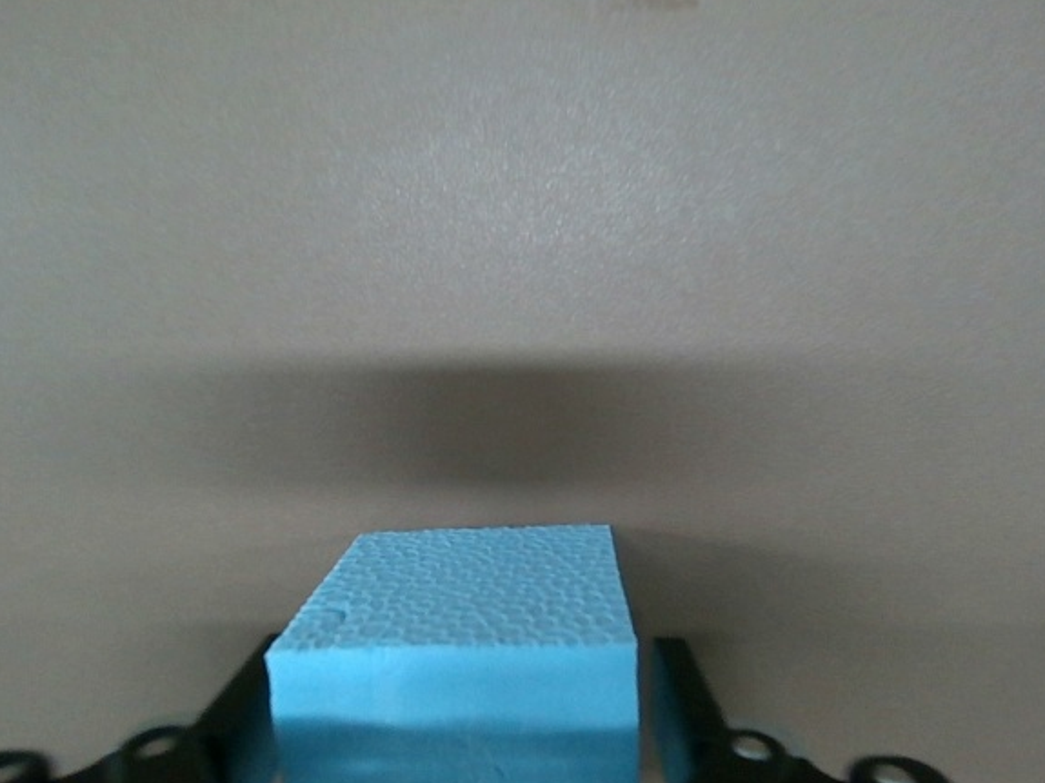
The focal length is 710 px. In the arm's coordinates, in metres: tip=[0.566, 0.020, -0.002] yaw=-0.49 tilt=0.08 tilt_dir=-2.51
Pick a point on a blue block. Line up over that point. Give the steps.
Blue block: at (453, 678)
Going straight down, the gripper lands at: (478, 656)
Error right in the picture ~ 0.002 m
Error up in the picture ~ 0.026 m (measured parallel to the ground, though from here the point appears below the landing spot)
Picture right, in the arm's axes = (cos(yaw), sin(yaw)) = (cos(-0.49), sin(-0.49)) = (0.882, -0.471)
Picture up, in the arm's axes = (-sin(yaw), cos(yaw)) = (0.471, 0.882)
Move = error right * picture right + error up * picture up = 0.002 * (0.882, -0.471) + 0.026 * (0.471, 0.882) = (0.014, 0.022) m
Goal = tip + move = (0.566, 0.020) + (0.014, 0.022) = (0.580, 0.042) m
Distance to move = sqrt(0.014**2 + 0.022**2) = 0.026 m
Lined up to begin with (within 0.02 m)? 0.026 >= 0.02, so no
